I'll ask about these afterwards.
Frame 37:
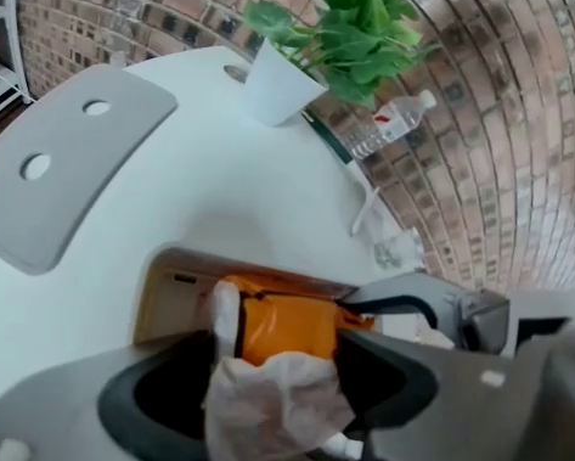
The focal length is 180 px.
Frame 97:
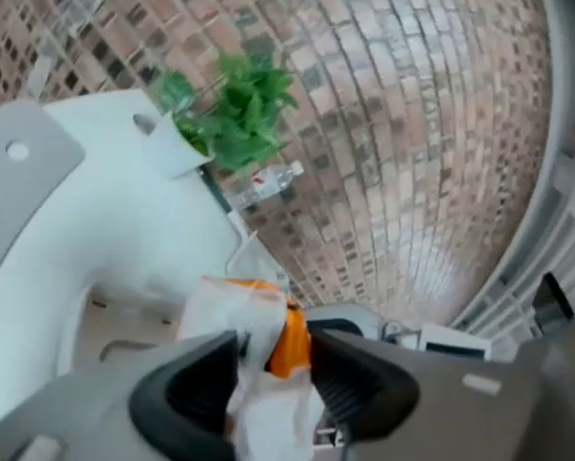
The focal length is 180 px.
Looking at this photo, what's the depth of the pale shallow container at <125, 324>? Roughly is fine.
Roughly 12 centimeters
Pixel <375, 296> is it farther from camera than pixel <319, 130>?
Yes
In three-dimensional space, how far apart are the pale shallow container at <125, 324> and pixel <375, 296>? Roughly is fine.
Roughly 112 centimeters
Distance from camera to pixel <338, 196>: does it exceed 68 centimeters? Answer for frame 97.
No
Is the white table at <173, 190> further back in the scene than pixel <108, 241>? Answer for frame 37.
Yes
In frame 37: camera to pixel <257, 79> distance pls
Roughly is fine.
Roughly 21 centimeters
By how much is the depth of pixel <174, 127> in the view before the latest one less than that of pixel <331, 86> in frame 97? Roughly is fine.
22 centimeters
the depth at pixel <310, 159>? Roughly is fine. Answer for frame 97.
Roughly 46 centimeters
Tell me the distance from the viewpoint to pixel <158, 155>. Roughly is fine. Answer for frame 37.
Roughly 12 centimeters
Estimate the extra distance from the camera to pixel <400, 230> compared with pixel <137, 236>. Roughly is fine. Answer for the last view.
Roughly 50 centimeters
